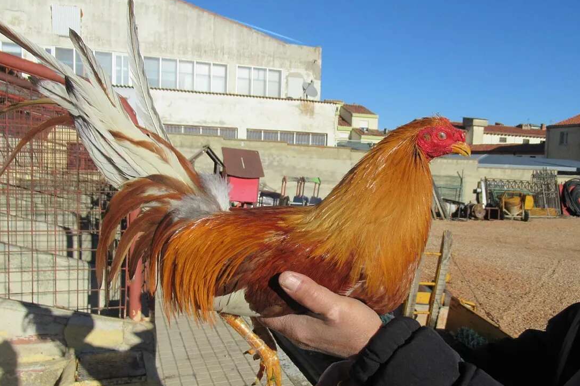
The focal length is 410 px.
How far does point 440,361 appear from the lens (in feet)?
3.44

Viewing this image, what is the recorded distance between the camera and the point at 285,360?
13.1ft

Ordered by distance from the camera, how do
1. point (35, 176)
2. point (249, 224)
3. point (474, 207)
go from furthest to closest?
point (474, 207), point (35, 176), point (249, 224)

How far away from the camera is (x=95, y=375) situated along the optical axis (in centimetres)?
334

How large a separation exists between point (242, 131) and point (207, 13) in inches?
265

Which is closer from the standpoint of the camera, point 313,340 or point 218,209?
point 313,340

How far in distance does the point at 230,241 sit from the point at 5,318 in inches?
121

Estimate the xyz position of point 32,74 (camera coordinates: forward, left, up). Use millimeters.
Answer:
(3291, 2075, 958)

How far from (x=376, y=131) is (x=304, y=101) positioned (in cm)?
1623

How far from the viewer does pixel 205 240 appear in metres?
2.03

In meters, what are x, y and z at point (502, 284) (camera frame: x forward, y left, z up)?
(8.89, -4.67, -2.02)

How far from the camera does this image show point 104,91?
207 centimetres

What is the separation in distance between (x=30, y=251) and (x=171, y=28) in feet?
64.0

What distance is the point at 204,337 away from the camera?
4551 millimetres

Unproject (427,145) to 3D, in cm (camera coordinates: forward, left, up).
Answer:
(200, -68, 23)

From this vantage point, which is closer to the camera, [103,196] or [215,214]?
[215,214]

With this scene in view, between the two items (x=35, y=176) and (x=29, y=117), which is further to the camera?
(x=35, y=176)

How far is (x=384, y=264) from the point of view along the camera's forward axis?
70.3 inches

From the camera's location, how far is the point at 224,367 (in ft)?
12.9

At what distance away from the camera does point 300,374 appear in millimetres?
3710

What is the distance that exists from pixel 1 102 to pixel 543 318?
26.6ft

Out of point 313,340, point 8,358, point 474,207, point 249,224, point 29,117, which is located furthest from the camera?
point 474,207

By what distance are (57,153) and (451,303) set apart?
5.97 metres
